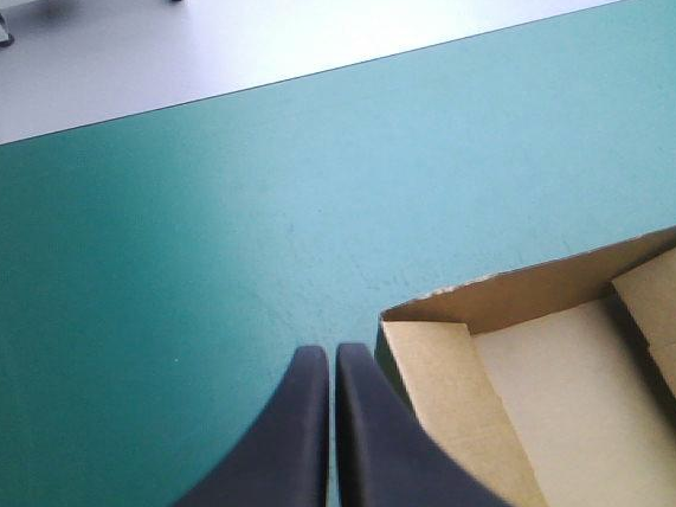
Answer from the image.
depth at the teal-green cover at pixel [227, 179]:
59 centimeters.
front-most of the spot at [295, 392], the spot at [568, 45]:
The spot at [295, 392].
the spot at [392, 410] depth estimate:
9 centimeters.
nearer item, the spot at [641, 344] vs the spot at [220, 479]:
The spot at [220, 479].
